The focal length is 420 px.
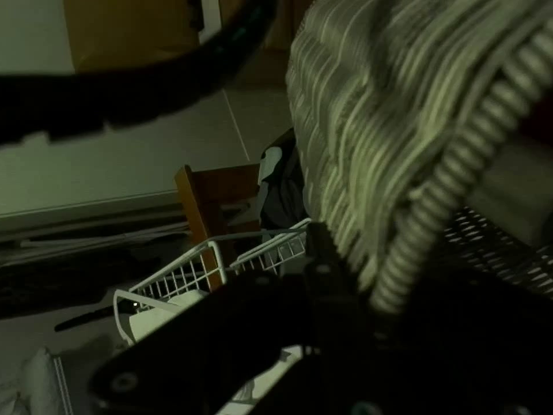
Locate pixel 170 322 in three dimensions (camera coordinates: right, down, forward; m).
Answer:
(-0.026, 0.028, 0.102)

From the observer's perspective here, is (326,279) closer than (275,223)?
Yes

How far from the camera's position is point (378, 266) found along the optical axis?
114mm

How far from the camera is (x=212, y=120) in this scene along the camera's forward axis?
6.588 ft

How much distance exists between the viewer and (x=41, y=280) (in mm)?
1673

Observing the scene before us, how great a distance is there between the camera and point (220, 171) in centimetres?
98.8

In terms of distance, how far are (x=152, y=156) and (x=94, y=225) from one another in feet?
1.439

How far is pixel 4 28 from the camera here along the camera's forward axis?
1.620 metres

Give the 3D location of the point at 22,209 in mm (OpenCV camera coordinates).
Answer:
(-926, 7, 1503)

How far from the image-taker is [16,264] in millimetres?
1690

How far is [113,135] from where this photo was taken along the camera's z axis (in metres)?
1.738

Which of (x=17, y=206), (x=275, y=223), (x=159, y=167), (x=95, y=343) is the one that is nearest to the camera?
(x=275, y=223)

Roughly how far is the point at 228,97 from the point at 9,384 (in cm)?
167.9

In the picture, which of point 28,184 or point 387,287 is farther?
point 28,184

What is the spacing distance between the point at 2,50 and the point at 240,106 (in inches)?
40.30

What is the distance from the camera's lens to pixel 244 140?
2.050 meters

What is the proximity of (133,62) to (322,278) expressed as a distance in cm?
187.2

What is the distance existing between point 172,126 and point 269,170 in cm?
104.4

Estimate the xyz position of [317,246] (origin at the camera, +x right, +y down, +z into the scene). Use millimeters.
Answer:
(13, 13, 139)

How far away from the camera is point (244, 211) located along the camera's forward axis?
1055 mm

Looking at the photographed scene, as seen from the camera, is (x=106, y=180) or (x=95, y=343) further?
(x=95, y=343)

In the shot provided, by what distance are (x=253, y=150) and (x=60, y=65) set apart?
35.43 inches

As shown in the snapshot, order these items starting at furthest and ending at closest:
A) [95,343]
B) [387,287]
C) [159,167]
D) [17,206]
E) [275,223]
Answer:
1. [95,343]
2. [159,167]
3. [17,206]
4. [275,223]
5. [387,287]
